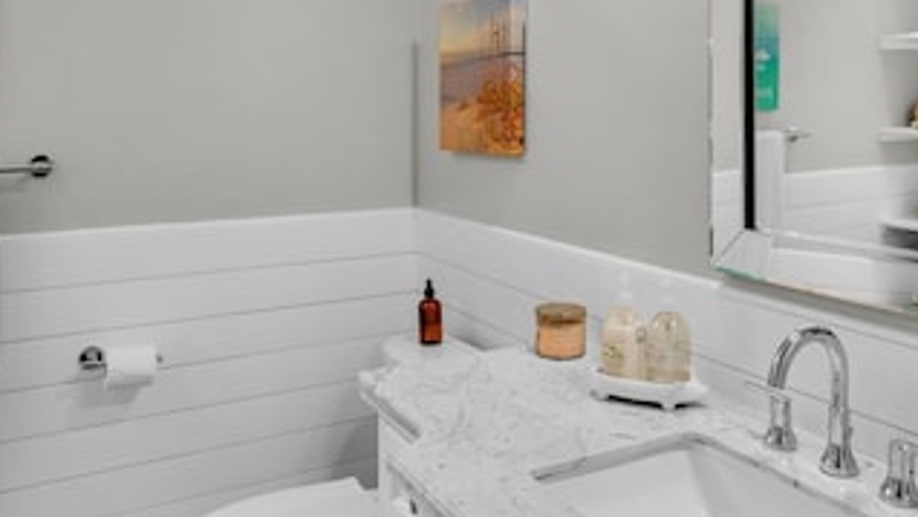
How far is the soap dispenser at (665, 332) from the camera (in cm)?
155.4
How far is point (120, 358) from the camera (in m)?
2.273
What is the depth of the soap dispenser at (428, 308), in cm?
244.1
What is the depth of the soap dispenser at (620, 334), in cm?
157.2
